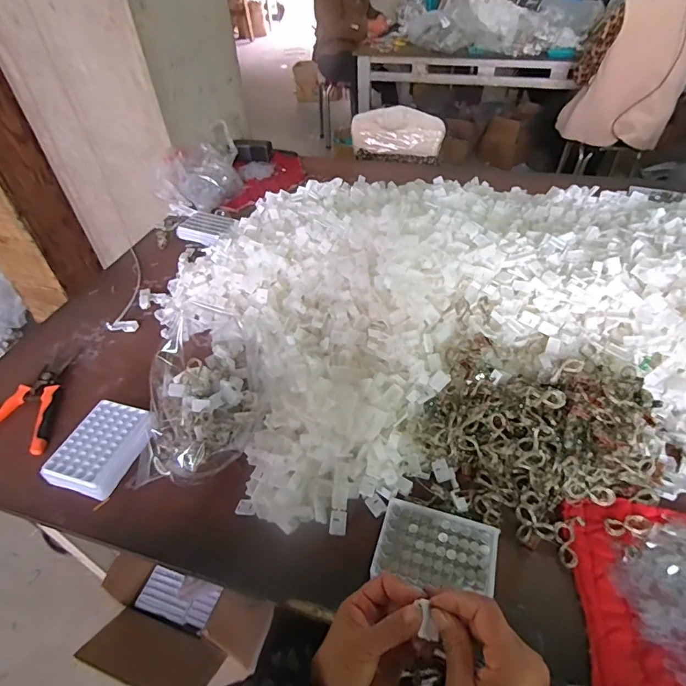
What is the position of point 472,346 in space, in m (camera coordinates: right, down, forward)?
(0.185, 0.005, 0.623)

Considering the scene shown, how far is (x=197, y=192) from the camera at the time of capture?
1.126 meters

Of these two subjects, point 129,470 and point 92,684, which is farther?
point 92,684

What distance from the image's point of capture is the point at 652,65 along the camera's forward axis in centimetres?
179.1

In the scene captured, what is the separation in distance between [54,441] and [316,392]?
396mm

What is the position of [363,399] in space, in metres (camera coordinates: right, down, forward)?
(0.027, 0.074, 0.576)

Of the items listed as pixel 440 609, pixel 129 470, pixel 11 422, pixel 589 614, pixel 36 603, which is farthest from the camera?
pixel 36 603

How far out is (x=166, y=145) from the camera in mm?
1145

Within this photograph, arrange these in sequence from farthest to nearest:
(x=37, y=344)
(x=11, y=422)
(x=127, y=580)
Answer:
(x=127, y=580), (x=37, y=344), (x=11, y=422)

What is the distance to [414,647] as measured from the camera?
1.177ft

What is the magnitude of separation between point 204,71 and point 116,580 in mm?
1301

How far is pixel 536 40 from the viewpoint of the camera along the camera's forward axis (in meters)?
2.250

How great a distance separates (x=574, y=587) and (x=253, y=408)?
0.442 m

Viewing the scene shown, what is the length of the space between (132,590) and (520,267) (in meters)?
1.051

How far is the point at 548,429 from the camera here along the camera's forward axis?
0.532 meters

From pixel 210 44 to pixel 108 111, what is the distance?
36.8 centimetres

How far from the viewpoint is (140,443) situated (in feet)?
2.006

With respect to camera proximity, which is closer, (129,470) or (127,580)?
(129,470)

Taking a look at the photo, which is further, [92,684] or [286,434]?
[92,684]

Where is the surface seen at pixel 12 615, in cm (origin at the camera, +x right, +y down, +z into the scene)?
(-85.6, 70.7, 113.1)

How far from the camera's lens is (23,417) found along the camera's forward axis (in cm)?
68.4

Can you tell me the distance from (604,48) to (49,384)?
238.1cm

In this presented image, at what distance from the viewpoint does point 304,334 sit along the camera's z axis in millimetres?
709
